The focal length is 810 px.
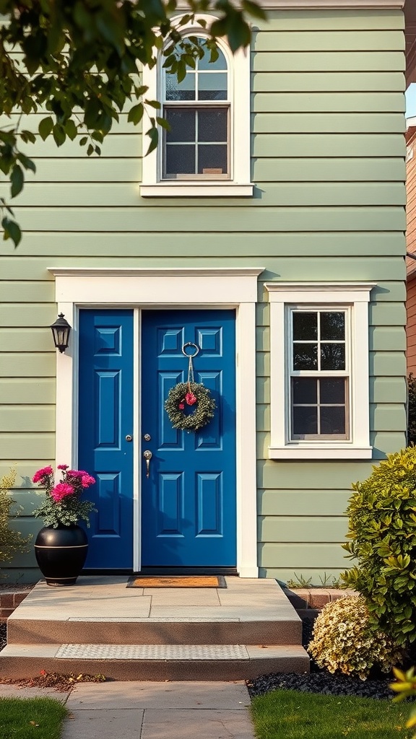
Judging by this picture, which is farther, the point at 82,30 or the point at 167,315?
the point at 167,315

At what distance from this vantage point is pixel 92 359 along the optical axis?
7121 mm

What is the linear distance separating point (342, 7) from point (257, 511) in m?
4.49

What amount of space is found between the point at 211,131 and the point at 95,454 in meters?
3.04

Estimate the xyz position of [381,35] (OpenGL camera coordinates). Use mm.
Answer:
(1536, 2961, -7164)

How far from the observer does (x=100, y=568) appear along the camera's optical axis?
7.03 m

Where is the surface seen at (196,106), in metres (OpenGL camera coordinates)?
(-0.11, 2.34, -7.21)

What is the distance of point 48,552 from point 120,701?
1767 millimetres

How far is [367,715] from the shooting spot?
459 cm

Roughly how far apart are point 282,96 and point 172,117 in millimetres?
990

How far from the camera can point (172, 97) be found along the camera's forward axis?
23.7ft

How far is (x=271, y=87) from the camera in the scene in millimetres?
7141

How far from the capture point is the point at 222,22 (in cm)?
201

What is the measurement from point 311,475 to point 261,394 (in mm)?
823

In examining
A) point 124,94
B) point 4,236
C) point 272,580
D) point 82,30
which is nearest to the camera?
point 82,30

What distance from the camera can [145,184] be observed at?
7039 millimetres

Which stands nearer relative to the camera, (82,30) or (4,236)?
(82,30)

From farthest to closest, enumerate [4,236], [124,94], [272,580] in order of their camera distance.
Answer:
1. [272,580]
2. [124,94]
3. [4,236]

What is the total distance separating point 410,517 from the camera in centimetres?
532

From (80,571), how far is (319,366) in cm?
271

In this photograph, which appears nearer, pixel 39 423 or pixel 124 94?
pixel 124 94

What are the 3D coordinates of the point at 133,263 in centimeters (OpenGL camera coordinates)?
(-65, 92, -707)

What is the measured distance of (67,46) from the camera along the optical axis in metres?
7.11
